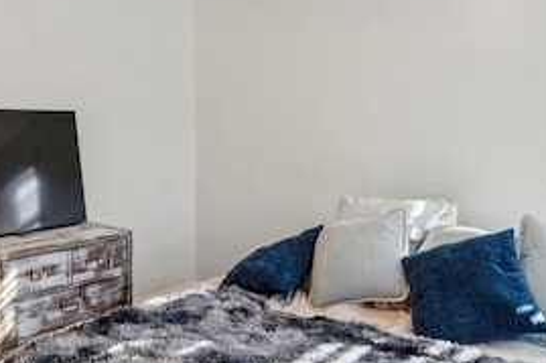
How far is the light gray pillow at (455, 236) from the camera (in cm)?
258.6
